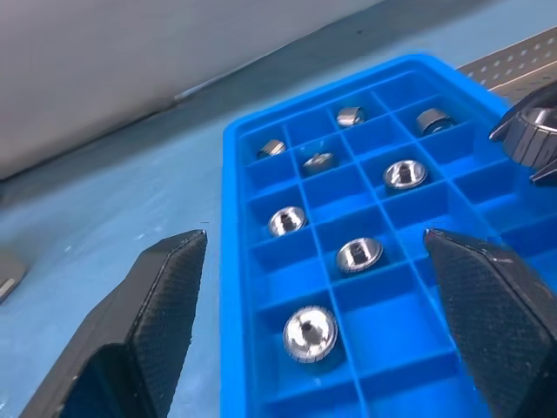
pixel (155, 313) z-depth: 67 mm
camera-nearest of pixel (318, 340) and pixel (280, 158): Pixel (318, 340)
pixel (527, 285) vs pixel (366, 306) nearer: Pixel (527, 285)
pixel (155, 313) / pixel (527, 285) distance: 74 mm
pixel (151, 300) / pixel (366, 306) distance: 177 mm
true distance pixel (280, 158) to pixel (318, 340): 190 mm
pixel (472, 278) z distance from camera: 79 mm
